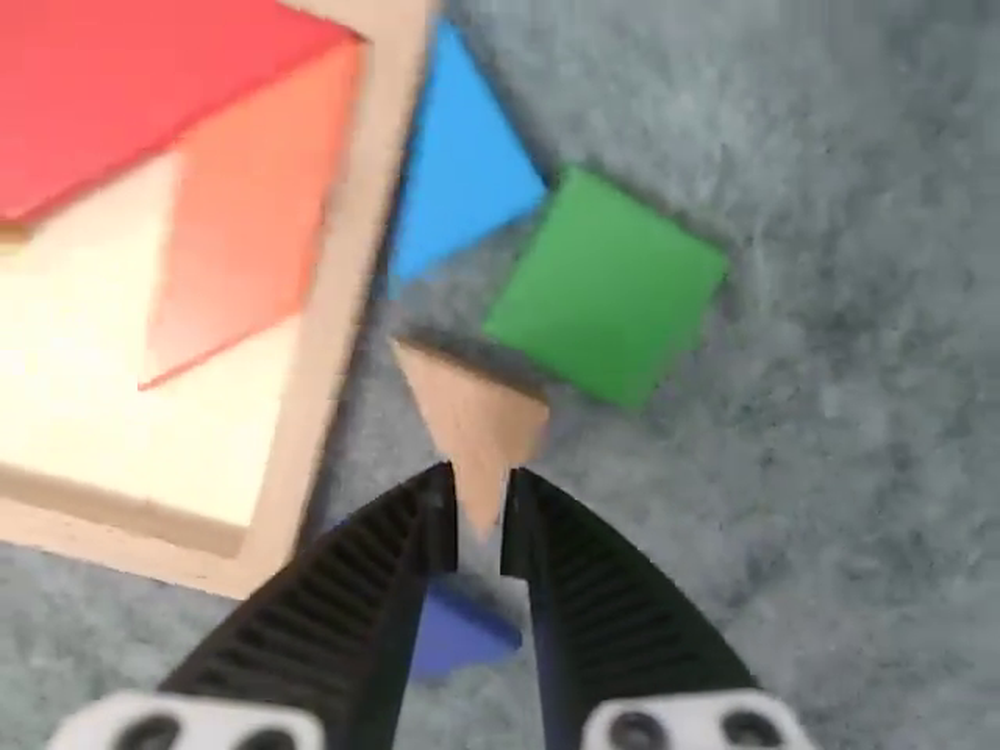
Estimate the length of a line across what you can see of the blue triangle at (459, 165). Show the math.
True size ≈ 2.4 cm
Edge pixels: (411, 156), (543, 181)
Size in the image = √((543 - 411)² + (181 - 156)²) = 134 px
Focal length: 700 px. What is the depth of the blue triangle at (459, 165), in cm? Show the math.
Distance from the camera = focal length · true size / size in the image = 700 · 2.4 / 134 = 12.5 cm
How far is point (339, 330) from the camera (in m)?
0.13
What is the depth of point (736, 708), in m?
0.07
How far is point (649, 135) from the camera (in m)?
0.14
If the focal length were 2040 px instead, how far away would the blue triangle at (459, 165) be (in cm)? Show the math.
Distance from the camera = focal length · true size / size in the image = 2040 · 2.4 / 134 = 36.5 cm
